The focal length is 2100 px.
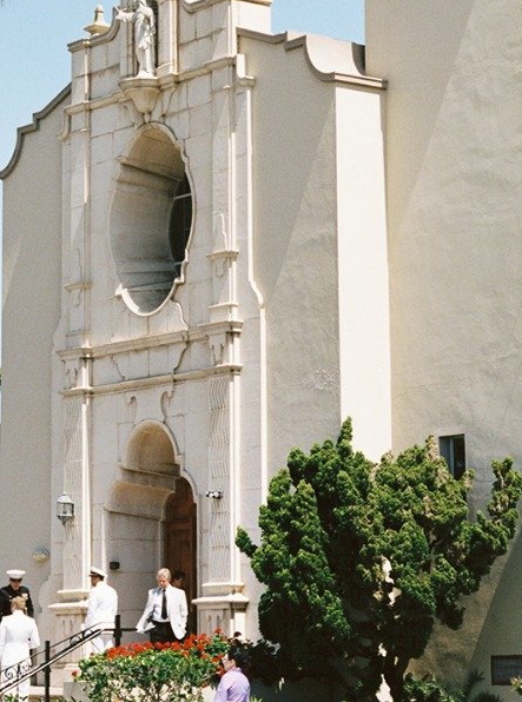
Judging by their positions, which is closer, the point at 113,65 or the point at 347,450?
the point at 347,450

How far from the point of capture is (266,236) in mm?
26185

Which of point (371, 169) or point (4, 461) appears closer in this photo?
point (371, 169)

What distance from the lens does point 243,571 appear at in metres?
26.0

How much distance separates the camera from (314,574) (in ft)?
75.6

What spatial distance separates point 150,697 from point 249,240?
6205mm

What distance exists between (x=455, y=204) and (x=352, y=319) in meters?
1.84

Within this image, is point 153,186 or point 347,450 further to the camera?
point 153,186

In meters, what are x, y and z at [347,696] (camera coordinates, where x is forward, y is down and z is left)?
(24.40, 3.94, -0.98)

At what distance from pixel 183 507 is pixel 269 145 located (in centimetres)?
552

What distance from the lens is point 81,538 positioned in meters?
28.9

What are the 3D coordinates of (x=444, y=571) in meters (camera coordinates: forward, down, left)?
(22.85, 2.37, -1.98)

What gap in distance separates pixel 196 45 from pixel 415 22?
3.55 meters

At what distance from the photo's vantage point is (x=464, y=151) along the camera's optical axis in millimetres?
24613

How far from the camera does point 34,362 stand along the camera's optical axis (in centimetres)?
3081

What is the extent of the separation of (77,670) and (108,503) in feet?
13.6

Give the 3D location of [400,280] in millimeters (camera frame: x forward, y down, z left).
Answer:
(25297, -842, -1672)

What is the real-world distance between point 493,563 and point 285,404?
3527 millimetres

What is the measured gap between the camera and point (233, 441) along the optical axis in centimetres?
2635

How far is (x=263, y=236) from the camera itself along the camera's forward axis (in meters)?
26.3

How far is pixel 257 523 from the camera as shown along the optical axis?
25.3 m
